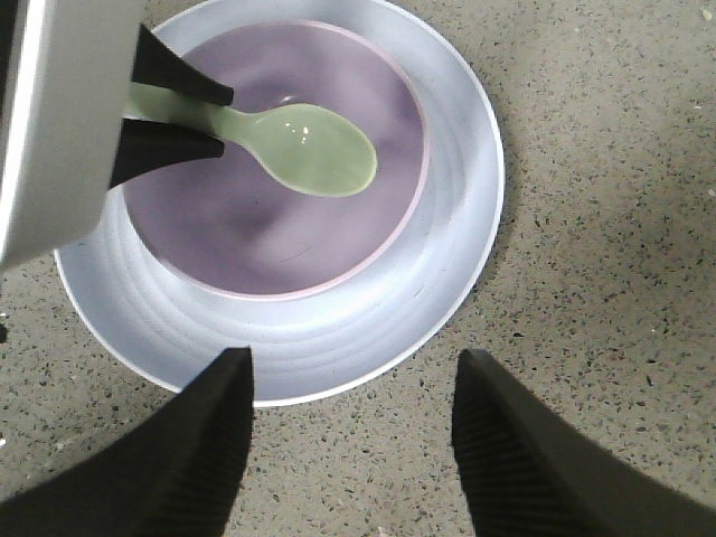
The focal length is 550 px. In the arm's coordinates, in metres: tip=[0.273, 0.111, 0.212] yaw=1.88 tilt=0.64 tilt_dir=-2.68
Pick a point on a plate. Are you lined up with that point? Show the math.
Plate: pixel (321, 344)
Spot straight below the gripper: (385, 395)
Error right in the image ≈ -0.029 m
Error up in the image ≈ 0.022 m
Image right, in the arm's axes = (cos(yaw), sin(yaw)) = (cos(1.88), sin(1.88)) = (-0.304, 0.953)
Image up, in the arm's axes = (-sin(yaw), cos(yaw)) = (-0.953, -0.304)
Move = error right × image right + error up × image up = -0.029 × (-0.304, 0.953) + 0.022 × (-0.953, -0.304) = (-0.012, -0.034) m
Goal = tip + move = (0.273, 0.111) + (-0.012, -0.034) = (0.261, 0.077) m
Distance to move = √((-0.012)² + (-0.034)²) = 0.036 m
Lined up (within 0.02 m)? 0.036 ≥ 0.02, so no
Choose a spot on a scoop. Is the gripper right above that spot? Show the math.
Scoop: pixel (309, 148)
Spot straight below the gripper: (385, 395)
Error right in the image ≈ -0.027 m
Error up in the image ≈ 0.093 m
Image right, in the arm's axes = (cos(yaw), sin(yaw)) = (cos(1.88), sin(1.88)) = (-0.304, 0.953)
Image up, in the arm's axes = (-sin(yaw), cos(yaw)) = (-0.953, -0.304)
Move = error right × image right + error up × image up = -0.027 × (-0.304, 0.953) + 0.093 × (-0.953, -0.304) = (-0.080, -0.054) m
Goal = tip + move = (0.273, 0.111) + (-0.080, -0.054) = (0.193, 0.057) m
Distance to move = √((-0.080)² + (-0.054)²) = 0.097 m
Lined up (within 0.02 m)? 0.097 ≥ 0.02, so no
